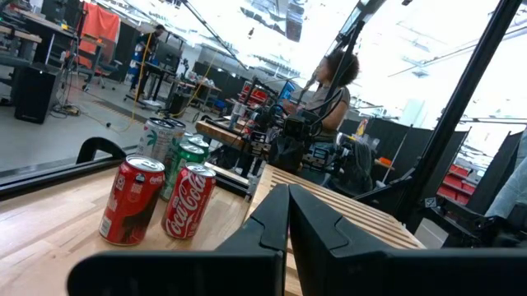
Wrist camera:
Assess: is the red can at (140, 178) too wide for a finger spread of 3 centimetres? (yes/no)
Yes
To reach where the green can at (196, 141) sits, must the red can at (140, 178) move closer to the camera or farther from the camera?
farther
